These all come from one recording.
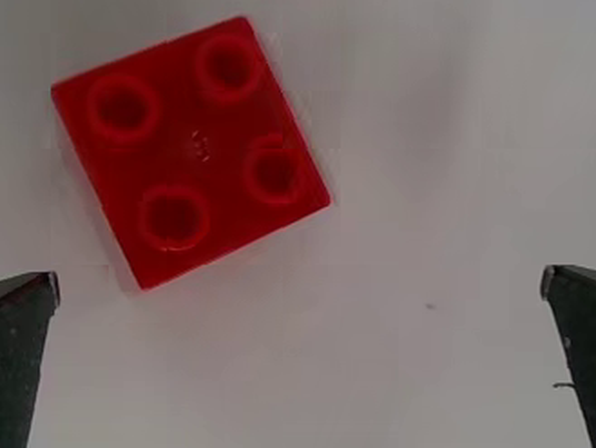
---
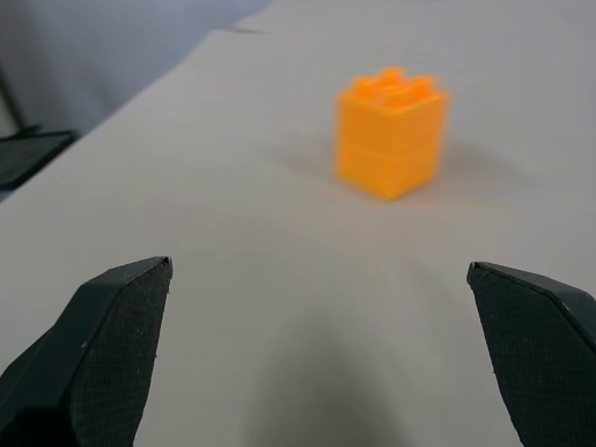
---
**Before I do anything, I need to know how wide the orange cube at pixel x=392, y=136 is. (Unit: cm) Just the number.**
4.7

